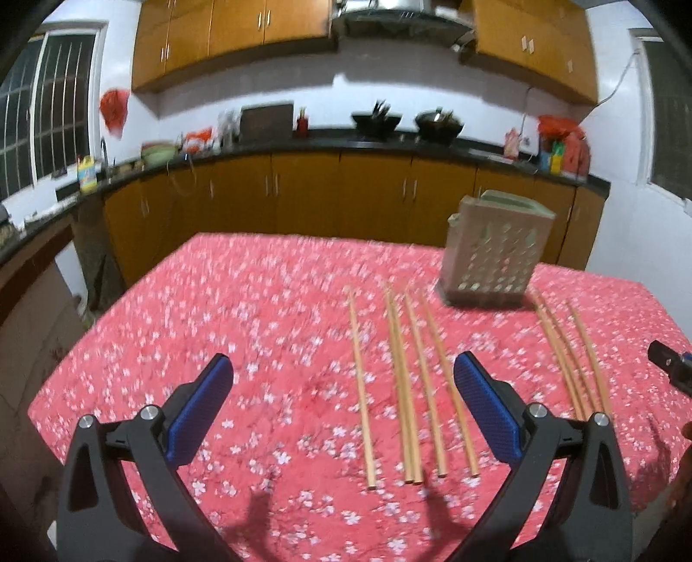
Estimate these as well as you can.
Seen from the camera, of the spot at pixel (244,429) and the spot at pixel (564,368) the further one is the spot at pixel (564,368).
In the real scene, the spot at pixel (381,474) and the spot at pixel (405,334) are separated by 16.1 centimetres, point to point.
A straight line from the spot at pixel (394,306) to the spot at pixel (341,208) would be 120.3 centimetres long.
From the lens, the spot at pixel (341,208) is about 144.7 centimetres away.
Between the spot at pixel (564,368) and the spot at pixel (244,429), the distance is 34.1 centimetres.
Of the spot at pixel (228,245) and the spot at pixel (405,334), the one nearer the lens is the spot at pixel (405,334).
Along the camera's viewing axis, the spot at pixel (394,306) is 33.1 centimetres out.
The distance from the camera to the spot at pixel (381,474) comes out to 15.5 centimetres.
